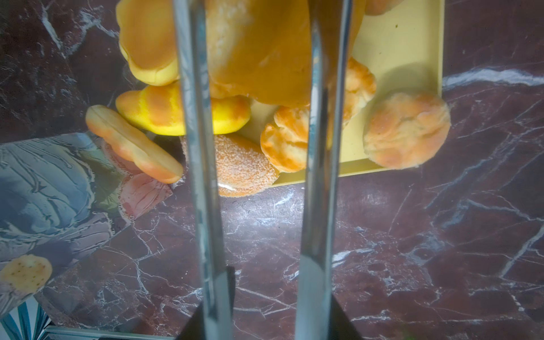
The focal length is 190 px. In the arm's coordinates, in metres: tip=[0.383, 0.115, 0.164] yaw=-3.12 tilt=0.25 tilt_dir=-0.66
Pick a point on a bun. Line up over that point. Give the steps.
Bun: at (407, 129)
Going straight down, the gripper lands at: (292, 175)
Error right in the image ≈ 0.096 m
Error up in the image ≈ 0.058 m
Image right, in the arm's axes = (cos(yaw), sin(yaw)) = (cos(-3.12), sin(-3.12)) = (-1.000, -0.022)
Image up, in the arm's axes = (-sin(yaw), cos(yaw)) = (0.022, -1.000)
Move = error right × image right + error up × image up = 0.096 × (-1.000, -0.022) + 0.058 × (0.022, -1.000) = (-0.095, -0.060) m
New position = tip + move = (0.383, 0.115) + (-0.095, -0.060) = (0.288, 0.055) m
Distance to move = √((-0.095)² + (-0.060)²) = 0.112 m
Lined up before moving (within 0.02 m)? 0.112 ≥ 0.02, so no
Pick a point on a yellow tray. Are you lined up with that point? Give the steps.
Yellow tray: at (399, 43)
Going straight down, the gripper lands at: (292, 175)
Error right in the image ≈ 0.090 m
Error up in the image ≈ 0.125 m
Image right, in the arm's axes = (cos(yaw), sin(yaw)) = (cos(-3.12), sin(-3.12)) = (-1.000, -0.022)
Image up, in the arm's axes = (-sin(yaw), cos(yaw)) = (0.022, -1.000)
Move = error right × image right + error up × image up = 0.090 × (-1.000, -0.022) + 0.125 × (0.022, -1.000) = (-0.087, -0.127) m
New position = tip + move = (0.383, 0.115) + (-0.087, -0.127) = (0.296, -0.012) m
Distance to move = √((-0.087)² + (-0.127)²) = 0.154 m
Lined up (within 0.02 m)? 0.154 ≥ 0.02, so no
